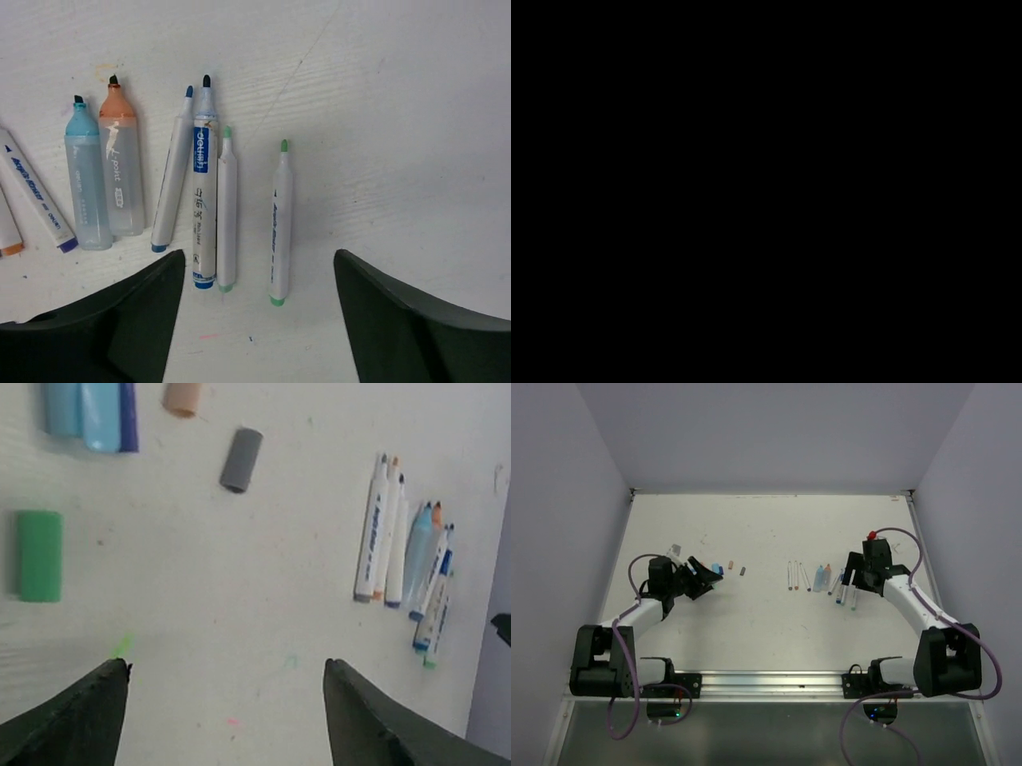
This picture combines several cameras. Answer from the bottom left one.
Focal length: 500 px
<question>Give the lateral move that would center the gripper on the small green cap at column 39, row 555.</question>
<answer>left by 6.3 centimeters</answer>
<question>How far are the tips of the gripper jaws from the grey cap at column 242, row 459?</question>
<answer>roughly 12.3 centimeters</answer>
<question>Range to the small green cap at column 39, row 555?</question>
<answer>roughly 16.3 centimeters</answer>
